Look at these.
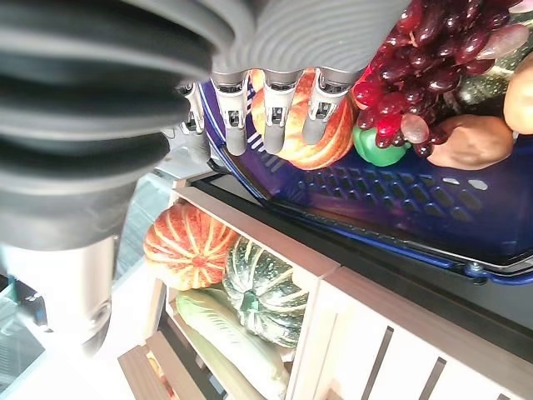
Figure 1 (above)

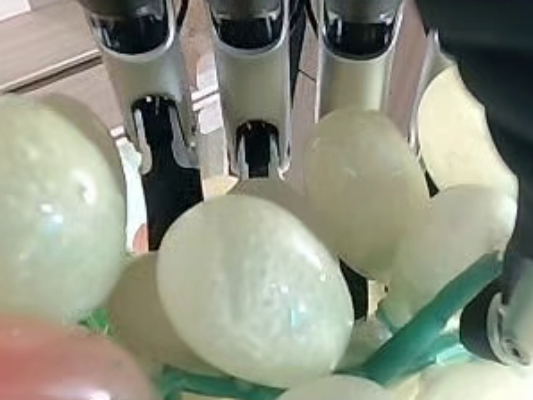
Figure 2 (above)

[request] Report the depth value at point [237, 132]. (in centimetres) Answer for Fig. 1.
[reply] 16.4 centimeters
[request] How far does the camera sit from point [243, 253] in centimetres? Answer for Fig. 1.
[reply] 47.3 centimeters
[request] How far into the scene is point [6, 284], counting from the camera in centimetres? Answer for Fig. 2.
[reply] 7.7 centimeters
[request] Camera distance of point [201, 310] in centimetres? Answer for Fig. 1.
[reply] 59.1 centimeters
